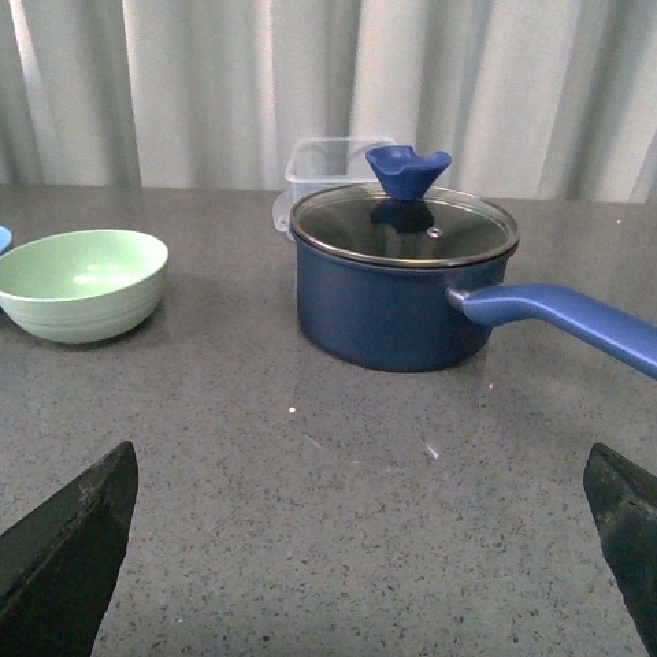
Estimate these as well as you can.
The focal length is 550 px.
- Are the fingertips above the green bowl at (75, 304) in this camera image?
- no
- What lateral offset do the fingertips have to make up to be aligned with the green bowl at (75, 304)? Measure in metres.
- 0.165 m left
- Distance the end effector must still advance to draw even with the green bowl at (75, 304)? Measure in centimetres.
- about 25.3 cm
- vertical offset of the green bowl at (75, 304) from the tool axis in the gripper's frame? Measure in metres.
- 0.097 m down
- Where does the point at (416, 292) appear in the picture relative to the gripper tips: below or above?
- above
